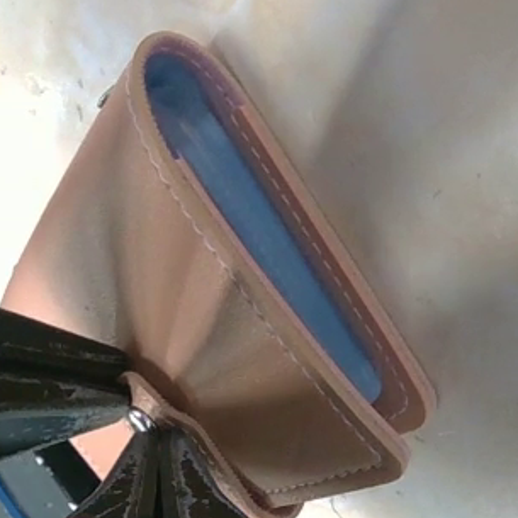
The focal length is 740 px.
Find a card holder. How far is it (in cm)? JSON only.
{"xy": [184, 264], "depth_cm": 11.8}
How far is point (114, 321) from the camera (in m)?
0.14
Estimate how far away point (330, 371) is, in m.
0.11
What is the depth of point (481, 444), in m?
0.11
